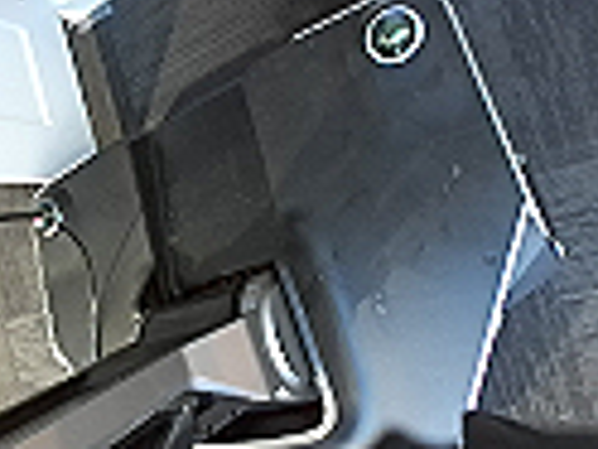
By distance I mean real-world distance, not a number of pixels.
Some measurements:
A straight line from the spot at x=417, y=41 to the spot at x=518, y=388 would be 0.55 metres long.
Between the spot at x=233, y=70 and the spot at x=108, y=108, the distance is 0.32 metres.
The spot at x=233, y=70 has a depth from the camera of 0.80 metres.
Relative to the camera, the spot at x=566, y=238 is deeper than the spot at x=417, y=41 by 0.22 metres.
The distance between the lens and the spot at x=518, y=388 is 0.68 metres.
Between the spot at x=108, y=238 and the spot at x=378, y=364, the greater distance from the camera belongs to the spot at x=108, y=238.
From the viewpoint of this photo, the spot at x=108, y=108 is 0.91 metres away.
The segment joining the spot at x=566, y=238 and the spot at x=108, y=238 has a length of 0.66 metres.
